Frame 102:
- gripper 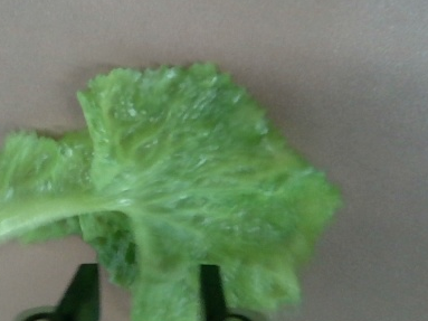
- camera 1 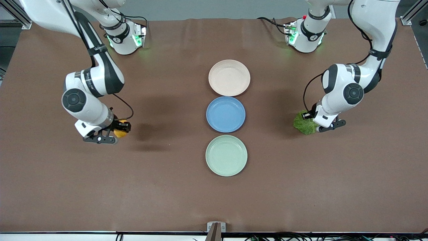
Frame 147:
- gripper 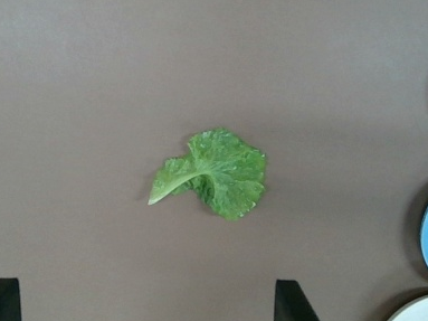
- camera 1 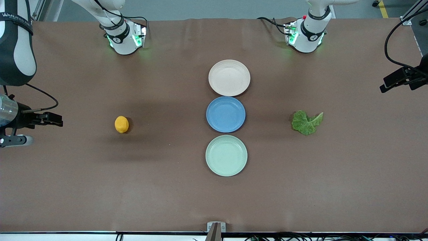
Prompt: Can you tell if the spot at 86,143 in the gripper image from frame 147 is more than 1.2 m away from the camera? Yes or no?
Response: no

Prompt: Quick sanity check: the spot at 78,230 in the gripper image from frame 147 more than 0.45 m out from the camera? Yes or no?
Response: yes

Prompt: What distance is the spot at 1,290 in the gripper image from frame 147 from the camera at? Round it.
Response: Its depth is about 0.14 m.

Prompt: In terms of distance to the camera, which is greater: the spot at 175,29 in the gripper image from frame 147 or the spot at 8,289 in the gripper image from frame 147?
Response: I think the spot at 175,29 in the gripper image from frame 147.

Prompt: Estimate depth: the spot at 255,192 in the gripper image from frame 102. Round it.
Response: The camera is 0.17 m from the spot at 255,192 in the gripper image from frame 102.

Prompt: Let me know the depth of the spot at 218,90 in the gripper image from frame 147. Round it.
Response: Maybe 0.60 m.

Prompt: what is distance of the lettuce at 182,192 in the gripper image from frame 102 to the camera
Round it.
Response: Around 0.16 m.

